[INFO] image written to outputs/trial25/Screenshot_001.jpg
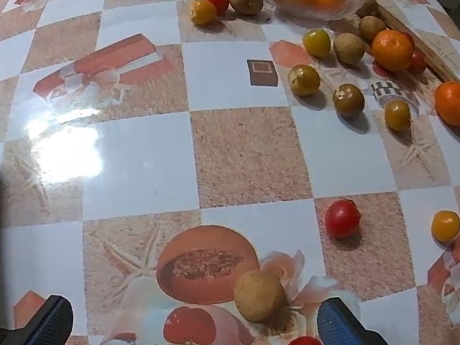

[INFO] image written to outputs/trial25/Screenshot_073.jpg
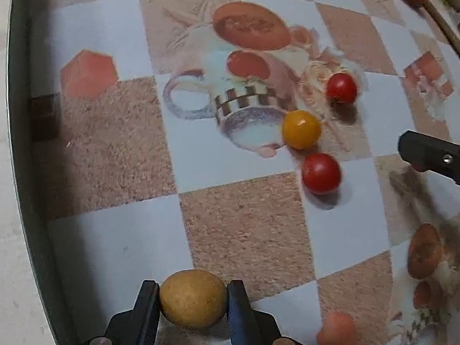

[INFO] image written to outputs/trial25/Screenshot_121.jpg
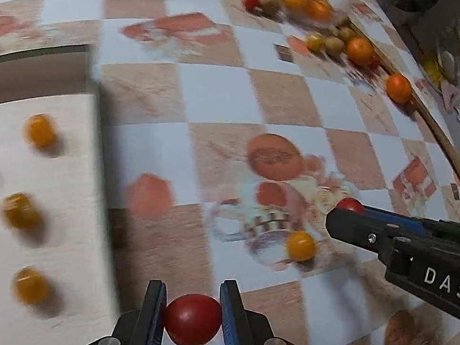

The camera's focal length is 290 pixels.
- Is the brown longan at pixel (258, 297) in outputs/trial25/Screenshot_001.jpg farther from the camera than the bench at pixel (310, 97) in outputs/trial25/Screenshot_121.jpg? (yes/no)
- no
